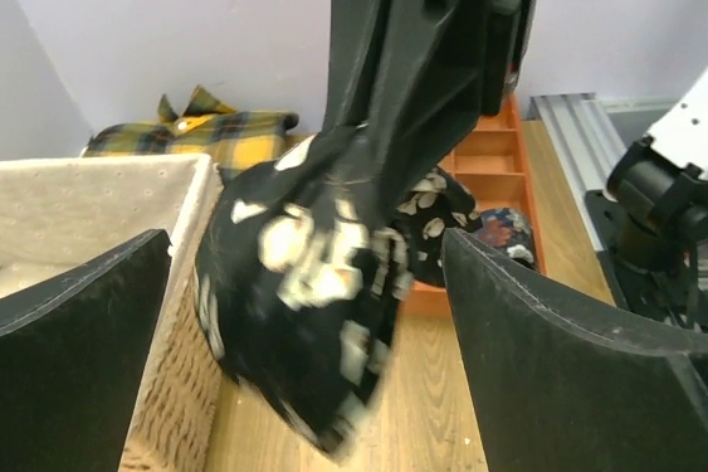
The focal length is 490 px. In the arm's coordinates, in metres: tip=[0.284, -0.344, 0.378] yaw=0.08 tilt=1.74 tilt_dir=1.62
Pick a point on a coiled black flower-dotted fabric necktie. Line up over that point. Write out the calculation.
Coiled black flower-dotted fabric necktie: pixel (321, 236)
Spot straight below the gripper: (301, 240)
Error right in the image ≈ 0.008 m
Error up in the image ≈ -0.013 m
Image right, in the arm's axes = (cos(yaw), sin(yaw)) = (cos(0.08), sin(0.08)) = (0.997, 0.080)
Image up, in the arm's axes = (-sin(yaw), cos(yaw)) = (-0.080, 0.997)
Move = error right × image right + error up × image up = 0.008 × (0.997, 0.080) + (-0.013) × (-0.080, 0.997) = (0.009, -0.012) m
Goal = tip + move = (0.284, -0.344) + (0.009, -0.012) = (0.293, -0.356) m
Distance to move = √(0.009² + (-0.012)²) = 0.015 m
Already lined up (within 0.02 m)? 0.015 < 0.02, so yes
